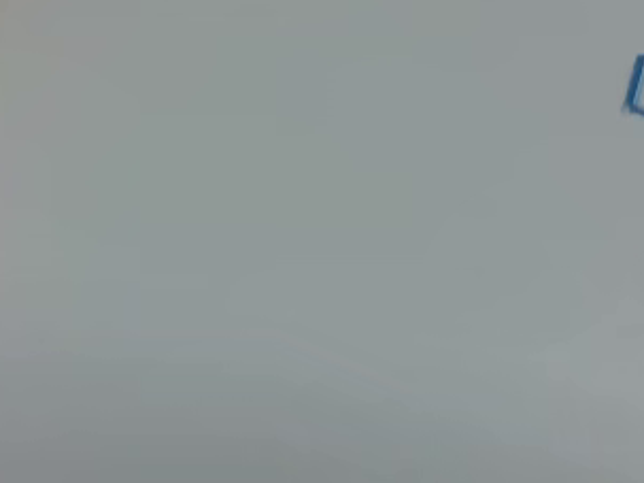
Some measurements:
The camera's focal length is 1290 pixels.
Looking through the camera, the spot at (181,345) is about 319 millimetres away.
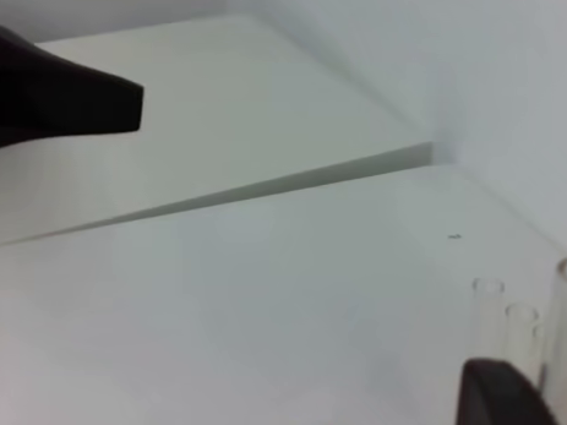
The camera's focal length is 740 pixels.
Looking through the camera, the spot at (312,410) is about 524 millimetres away.
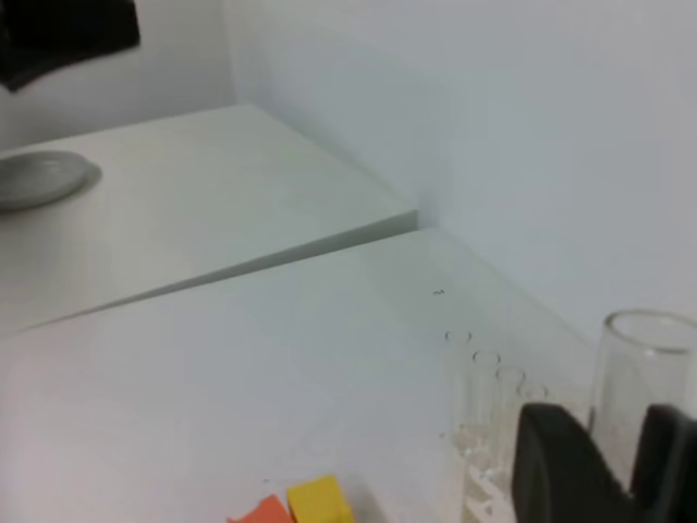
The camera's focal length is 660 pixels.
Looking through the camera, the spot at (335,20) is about 938 millimetres away.
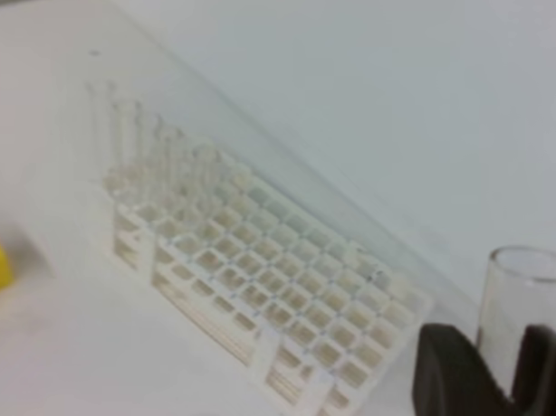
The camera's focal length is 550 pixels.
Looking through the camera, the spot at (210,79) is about 605 millimetres away.
